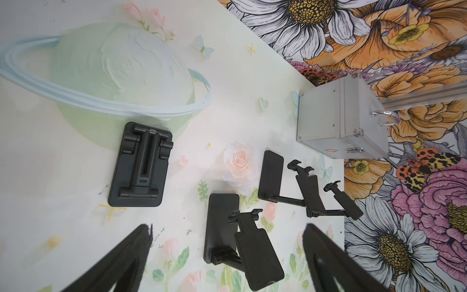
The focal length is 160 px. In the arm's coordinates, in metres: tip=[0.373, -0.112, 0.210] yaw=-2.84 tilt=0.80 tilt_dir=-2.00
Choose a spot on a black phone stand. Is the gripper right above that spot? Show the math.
Black phone stand: pixel (256, 260)
Going straight down, the gripper lands at: (158, 187)
Error right in the picture: about 0.118 m
Error up in the picture: about -0.096 m
Picture right, in the arm's axes = (cos(yaw), sin(yaw)) = (cos(-2.84), sin(-2.84)) = (-0.955, -0.297)
Picture up, in the arm's axes = (-sin(yaw), cos(yaw)) = (0.297, -0.955)
Move = error right * picture right + error up * picture up = 0.118 * (-0.955, -0.297) + (-0.096) * (0.297, -0.955) = (-0.141, 0.057) m
Goal = tip + move = (0.373, -0.112) + (-0.141, 0.057) = (0.232, -0.055) m
Distance to move = sqrt((-0.141)^2 + 0.057^2) = 0.152 m
Lined up (within 0.02 m)? 0.152 >= 0.02, so no
